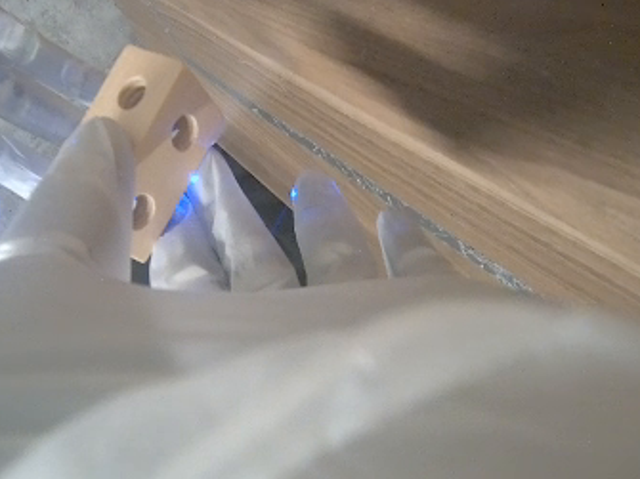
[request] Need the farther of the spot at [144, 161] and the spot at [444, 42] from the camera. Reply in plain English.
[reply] The spot at [444, 42] is the more distant one.
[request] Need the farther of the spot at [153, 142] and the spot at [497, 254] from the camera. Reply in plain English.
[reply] The spot at [497, 254] is the more distant one.
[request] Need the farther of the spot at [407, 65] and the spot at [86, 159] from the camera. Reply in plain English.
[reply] The spot at [407, 65] is the more distant one.
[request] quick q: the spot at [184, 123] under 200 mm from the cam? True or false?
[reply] true
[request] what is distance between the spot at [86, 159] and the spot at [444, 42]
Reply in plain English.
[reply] Just about 142 mm.
